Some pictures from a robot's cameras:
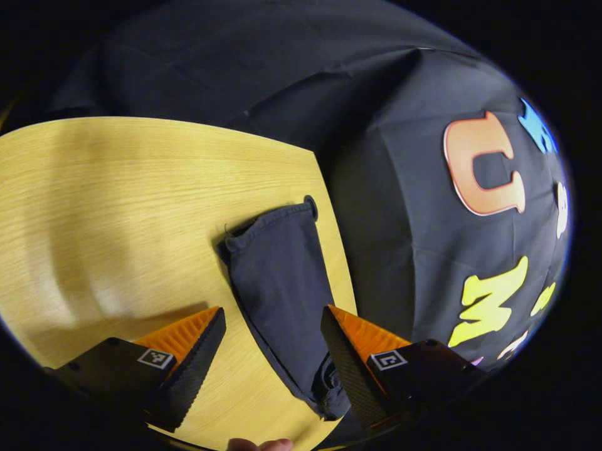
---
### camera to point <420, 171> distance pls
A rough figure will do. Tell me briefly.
Somewhere near 396 mm.

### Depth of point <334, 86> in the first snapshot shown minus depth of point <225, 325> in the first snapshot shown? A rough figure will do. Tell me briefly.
The gap is 271 mm.

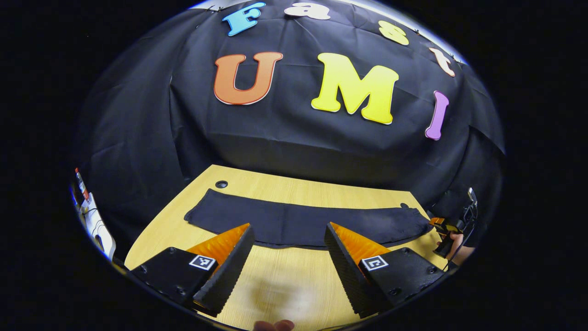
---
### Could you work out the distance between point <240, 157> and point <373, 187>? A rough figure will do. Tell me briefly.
It's about 674 mm.

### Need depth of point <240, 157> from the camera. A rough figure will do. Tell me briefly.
It's 648 mm away.

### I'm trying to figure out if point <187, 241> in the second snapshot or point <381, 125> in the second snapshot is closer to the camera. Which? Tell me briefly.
Should be point <187, 241> in the second snapshot.

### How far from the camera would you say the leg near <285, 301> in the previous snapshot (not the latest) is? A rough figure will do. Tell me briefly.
Approximately 210 mm.

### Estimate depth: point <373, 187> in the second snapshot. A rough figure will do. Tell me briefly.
Somewhere near 665 mm.

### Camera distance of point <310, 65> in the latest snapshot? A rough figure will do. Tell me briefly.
Its depth is about 427 mm.

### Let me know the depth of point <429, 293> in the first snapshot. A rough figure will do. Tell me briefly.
It's about 444 mm away.

